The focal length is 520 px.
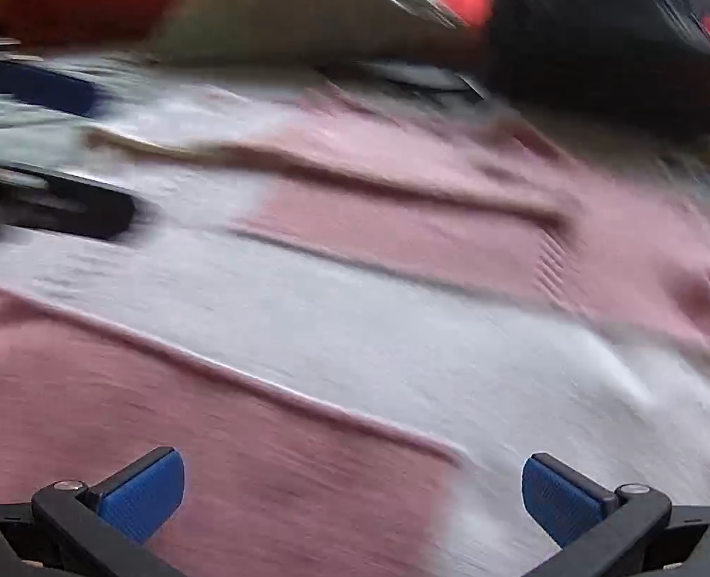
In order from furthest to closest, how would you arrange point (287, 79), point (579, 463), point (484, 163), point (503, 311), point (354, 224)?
point (287, 79)
point (484, 163)
point (354, 224)
point (503, 311)
point (579, 463)

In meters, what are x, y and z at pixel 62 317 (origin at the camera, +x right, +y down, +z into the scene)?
(-0.131, 0.011, 0.211)

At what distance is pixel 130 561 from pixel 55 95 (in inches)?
8.10

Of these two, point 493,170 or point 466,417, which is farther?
point 493,170

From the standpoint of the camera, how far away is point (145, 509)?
10.7 cm

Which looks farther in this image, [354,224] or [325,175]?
[325,175]

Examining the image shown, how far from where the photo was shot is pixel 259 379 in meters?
0.192

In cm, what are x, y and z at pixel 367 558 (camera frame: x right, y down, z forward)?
(0.4, 7.9, 14.0)

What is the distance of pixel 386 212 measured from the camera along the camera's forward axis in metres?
0.308

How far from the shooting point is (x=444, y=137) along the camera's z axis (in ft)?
1.451

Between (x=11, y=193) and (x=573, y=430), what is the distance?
0.652ft

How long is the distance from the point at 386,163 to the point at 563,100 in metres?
0.353

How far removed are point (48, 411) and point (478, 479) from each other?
0.157 m

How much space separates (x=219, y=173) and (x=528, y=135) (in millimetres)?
281

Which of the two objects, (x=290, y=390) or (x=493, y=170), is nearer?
(x=290, y=390)

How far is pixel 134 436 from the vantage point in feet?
0.550

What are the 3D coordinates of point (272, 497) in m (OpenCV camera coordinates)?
(-0.026, 0.065, 0.154)

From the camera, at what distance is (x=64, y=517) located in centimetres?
7.2

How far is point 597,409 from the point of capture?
0.191 m

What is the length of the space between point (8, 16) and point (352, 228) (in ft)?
4.375

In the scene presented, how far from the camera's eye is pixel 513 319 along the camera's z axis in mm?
236

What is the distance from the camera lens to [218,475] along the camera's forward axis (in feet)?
0.522

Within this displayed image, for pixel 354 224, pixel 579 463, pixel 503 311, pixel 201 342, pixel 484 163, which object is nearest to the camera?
pixel 579 463
